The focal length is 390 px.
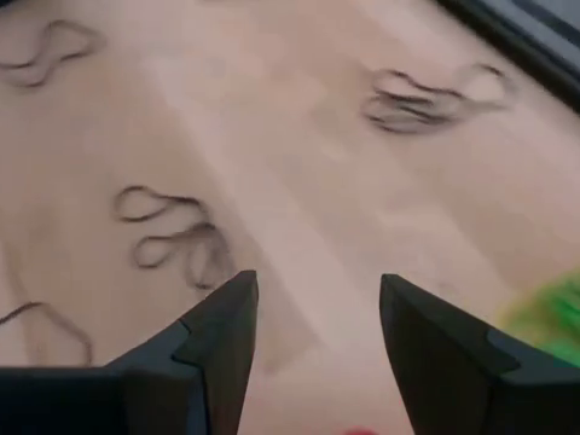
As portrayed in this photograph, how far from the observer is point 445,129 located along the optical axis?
0.354 meters

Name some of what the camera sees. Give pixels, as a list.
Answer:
- dark band [168,236]

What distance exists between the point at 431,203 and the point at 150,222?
0.787 feet

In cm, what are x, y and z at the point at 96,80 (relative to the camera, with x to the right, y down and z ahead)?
(-21.1, -14.9, 42.0)

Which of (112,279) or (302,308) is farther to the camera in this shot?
(112,279)

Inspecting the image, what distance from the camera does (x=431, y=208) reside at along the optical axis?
0.323 meters

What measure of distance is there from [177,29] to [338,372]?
0.400m

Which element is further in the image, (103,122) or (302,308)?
(103,122)

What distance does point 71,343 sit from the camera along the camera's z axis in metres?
0.300

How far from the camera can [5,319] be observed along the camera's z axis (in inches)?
12.32

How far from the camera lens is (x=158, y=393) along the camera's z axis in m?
0.042

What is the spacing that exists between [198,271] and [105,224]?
10.0cm

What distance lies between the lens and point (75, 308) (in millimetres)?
312

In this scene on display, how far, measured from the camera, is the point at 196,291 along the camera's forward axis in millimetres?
310

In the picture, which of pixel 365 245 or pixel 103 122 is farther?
pixel 103 122

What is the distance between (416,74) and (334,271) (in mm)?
216

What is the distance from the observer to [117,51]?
43.6 centimetres

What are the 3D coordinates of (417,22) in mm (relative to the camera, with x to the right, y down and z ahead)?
(134, -206, 414)
